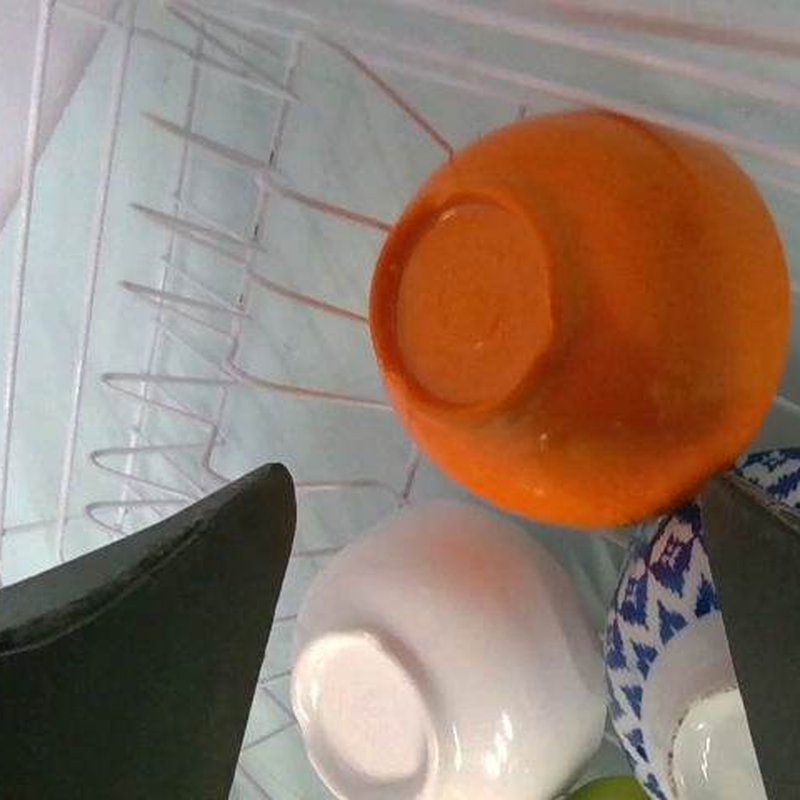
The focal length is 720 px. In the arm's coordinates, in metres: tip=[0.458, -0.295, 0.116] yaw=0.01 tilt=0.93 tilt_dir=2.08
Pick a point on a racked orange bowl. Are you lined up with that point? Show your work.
Racked orange bowl: pixel (580, 319)
Where the gripper would land if lowered straight down: (521, 478)
Offset right in the image ~ 0.016 m
Offset up in the image ~ 0.035 m
Image right, in the arm's axes = (cos(yaw), sin(yaw)) = (cos(0.01), sin(0.01)) = (1.000, 0.010)
Image up, in the arm's axes = (-sin(yaw), cos(yaw)) = (-0.010, 1.000)
Move = offset right * image right + offset up * image up = 0.016 * (1.000, 0.010) + 0.035 * (-0.010, 1.000) = (0.016, 0.035) m
Target = tip + move = (0.458, -0.295) + (0.016, 0.035) = (0.474, -0.260) m
Distance to move = sqrt(0.016**2 + 0.035**2) = 0.038 m
Lined up (within 0.02 m)? 0.038 >= 0.02, so no
